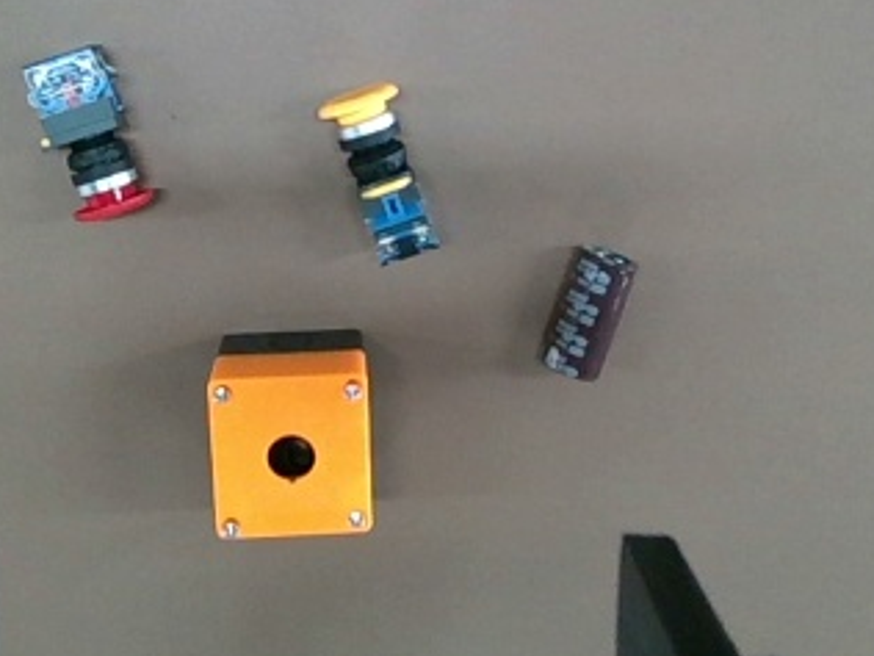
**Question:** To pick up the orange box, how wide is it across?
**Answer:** ~0.071 m

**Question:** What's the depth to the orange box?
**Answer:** ~0.482 m

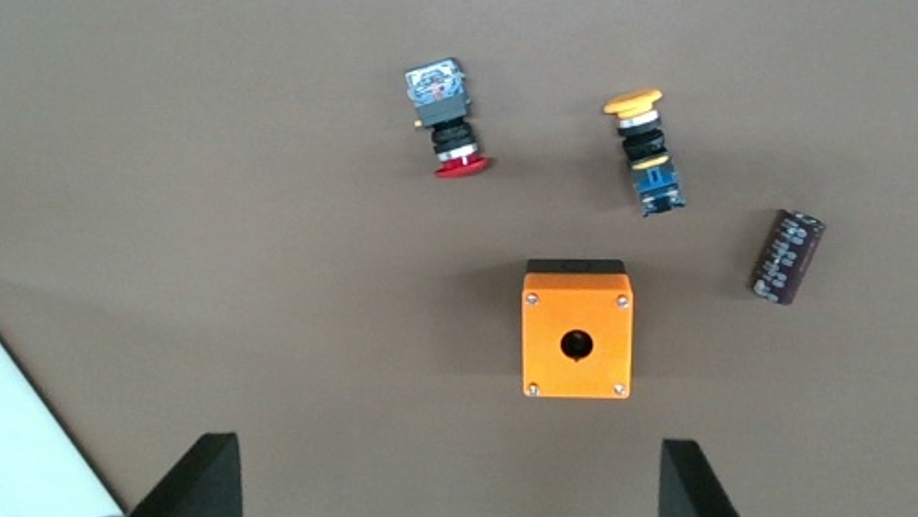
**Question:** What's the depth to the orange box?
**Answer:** ~0.471 m

